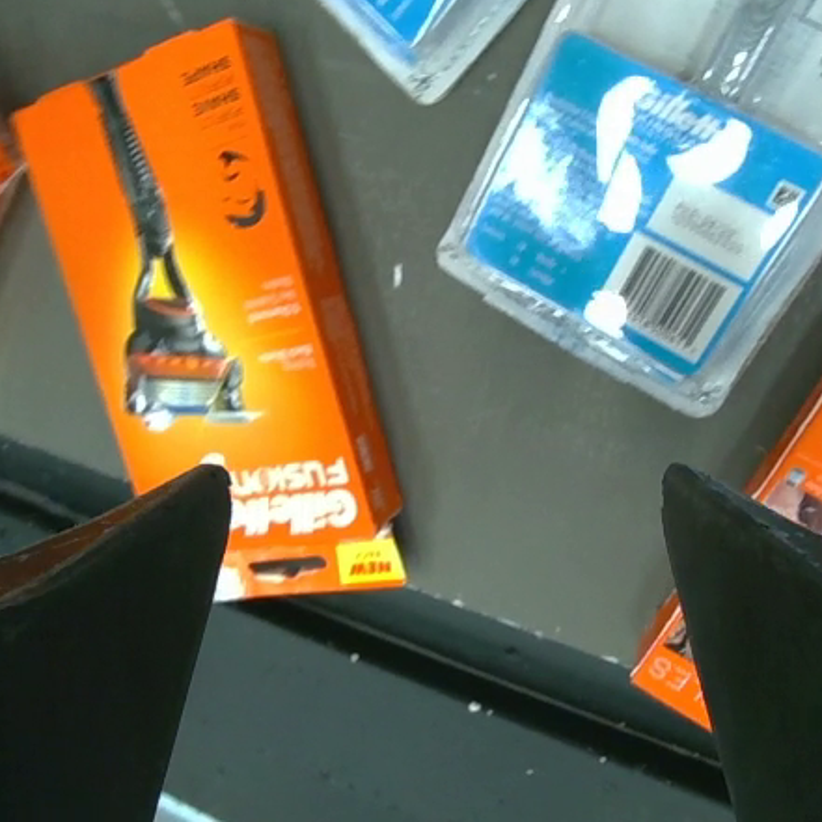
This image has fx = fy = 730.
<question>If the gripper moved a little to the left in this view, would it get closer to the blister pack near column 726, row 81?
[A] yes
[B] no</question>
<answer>B</answer>
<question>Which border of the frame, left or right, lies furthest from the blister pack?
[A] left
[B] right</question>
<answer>A</answer>
